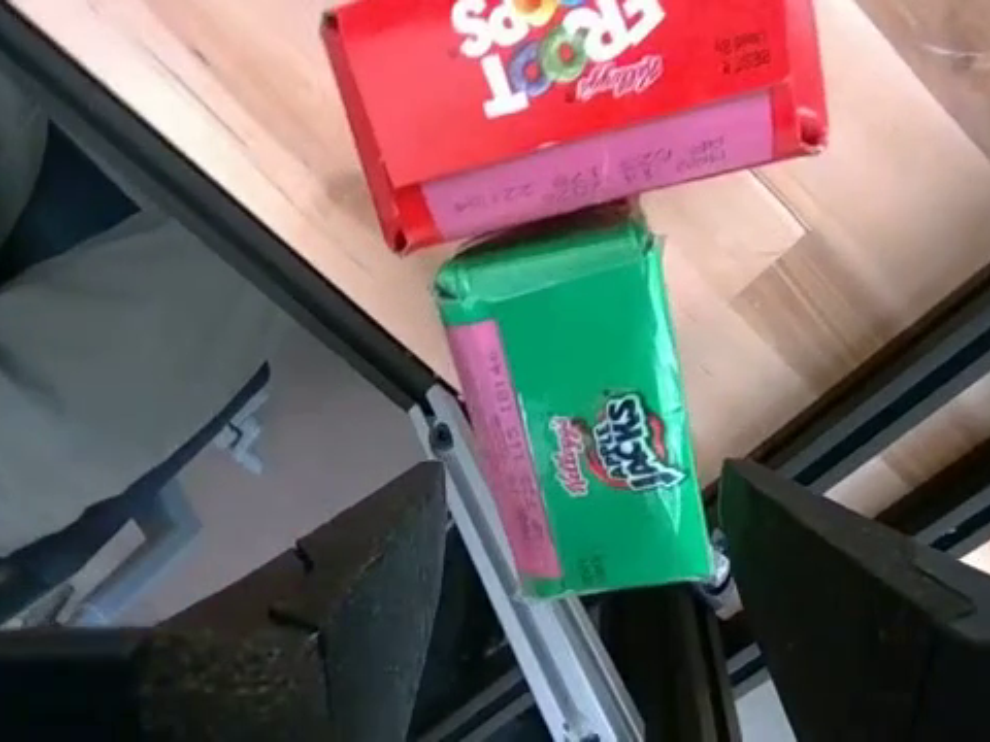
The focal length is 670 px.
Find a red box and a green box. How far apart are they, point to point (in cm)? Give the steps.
Red box: pixel (566, 93), depth ≈ 9.8 cm
Green box: pixel (582, 421), depth ≈ 12.8 cm
Difference across the image ≈ 5.1 cm
Depth difference = 12.8 - 9.8 = 3.0 cm
Total distance = sqrt(difference across the image^2 + depth difference^2) = sqrt(5.1^2 + 3.0^2) = 5.9 cm
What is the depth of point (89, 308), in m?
0.499
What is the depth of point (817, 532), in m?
0.077
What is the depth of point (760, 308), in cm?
23.2
